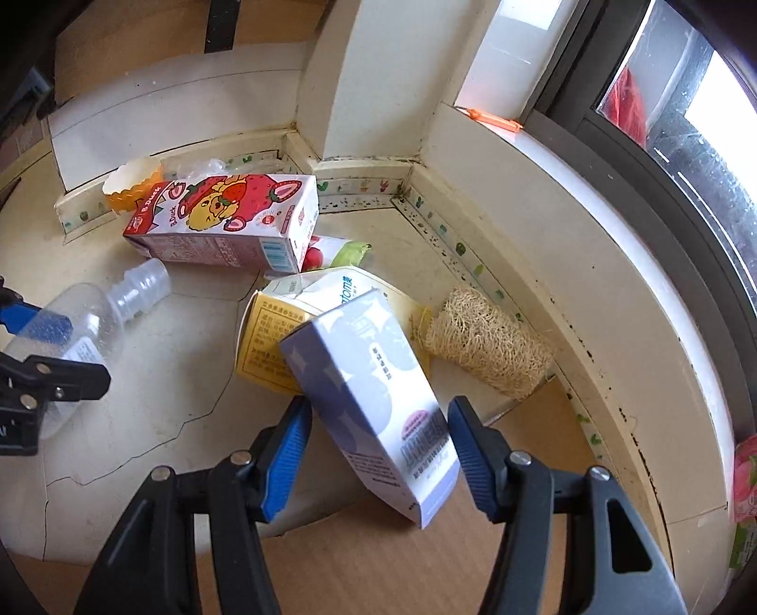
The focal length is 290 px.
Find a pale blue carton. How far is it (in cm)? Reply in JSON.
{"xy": [350, 359], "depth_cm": 9.7}
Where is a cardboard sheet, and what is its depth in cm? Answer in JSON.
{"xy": [364, 560], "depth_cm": 10.8}
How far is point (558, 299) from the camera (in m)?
0.19
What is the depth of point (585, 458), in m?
0.17
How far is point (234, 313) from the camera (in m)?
0.17
